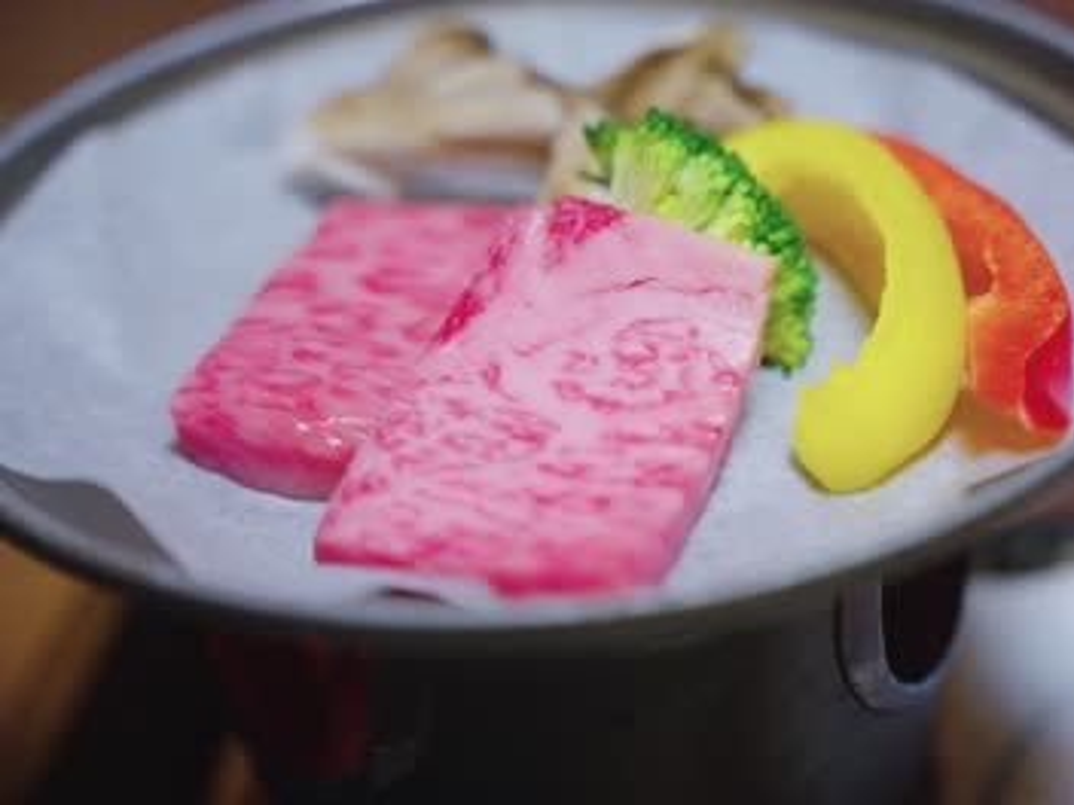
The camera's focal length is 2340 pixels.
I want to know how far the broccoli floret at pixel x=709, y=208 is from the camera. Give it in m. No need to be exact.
0.37 m

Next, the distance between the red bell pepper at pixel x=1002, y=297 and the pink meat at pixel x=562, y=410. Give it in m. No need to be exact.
0.07 m

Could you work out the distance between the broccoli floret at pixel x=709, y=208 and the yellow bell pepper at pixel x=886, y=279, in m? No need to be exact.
0.03 m

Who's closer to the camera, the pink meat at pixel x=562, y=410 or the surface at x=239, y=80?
the pink meat at pixel x=562, y=410

